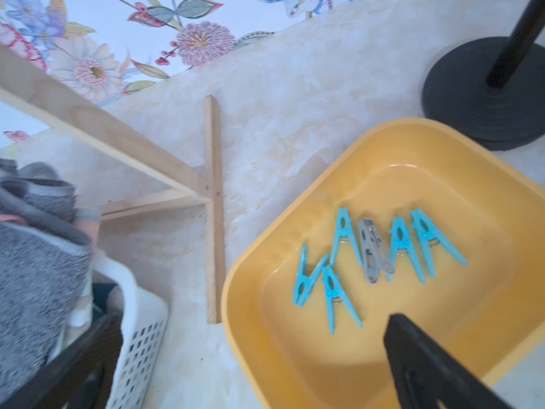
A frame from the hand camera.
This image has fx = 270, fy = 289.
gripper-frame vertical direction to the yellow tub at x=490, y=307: down
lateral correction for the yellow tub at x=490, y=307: right
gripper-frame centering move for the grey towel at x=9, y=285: left by 198mm; down by 83mm
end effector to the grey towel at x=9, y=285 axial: 99mm
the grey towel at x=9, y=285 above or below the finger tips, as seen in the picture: above
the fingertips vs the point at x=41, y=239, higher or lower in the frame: lower
